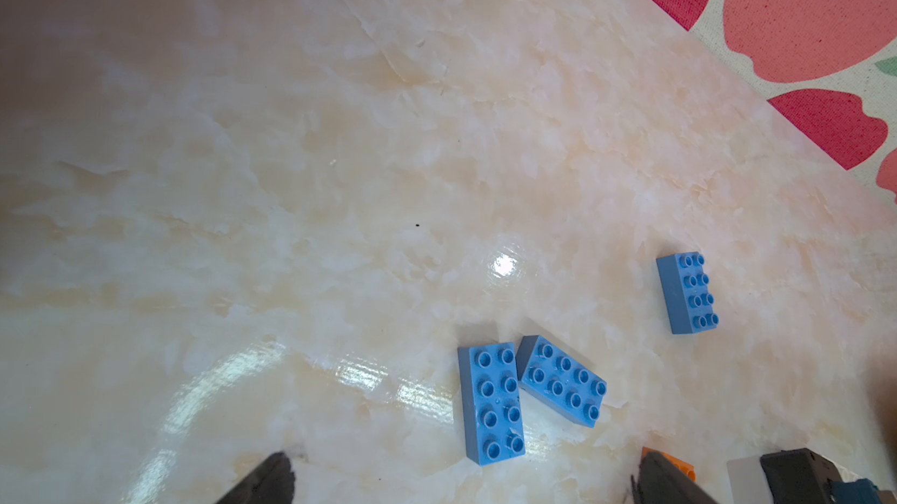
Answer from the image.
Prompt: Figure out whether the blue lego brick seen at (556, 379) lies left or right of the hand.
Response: right

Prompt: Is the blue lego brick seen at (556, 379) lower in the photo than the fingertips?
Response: no

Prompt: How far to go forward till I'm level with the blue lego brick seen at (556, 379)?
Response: 0.119 m

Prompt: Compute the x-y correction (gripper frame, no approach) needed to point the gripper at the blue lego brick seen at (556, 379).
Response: right 0.058 m; down 0.085 m

